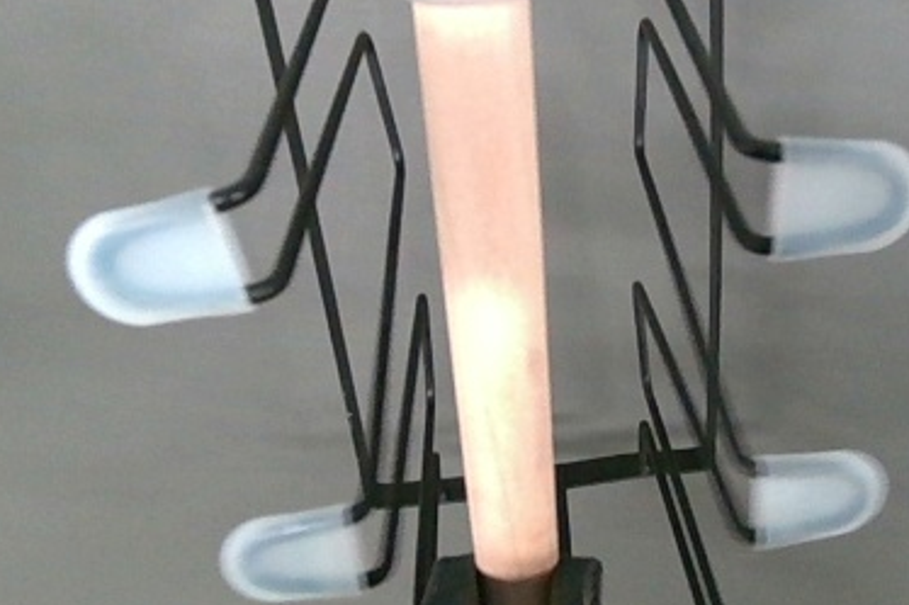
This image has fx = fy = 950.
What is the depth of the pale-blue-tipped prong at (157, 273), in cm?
12.8
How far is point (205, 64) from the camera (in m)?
0.37
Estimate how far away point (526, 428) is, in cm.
13.2
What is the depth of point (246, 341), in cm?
41.2
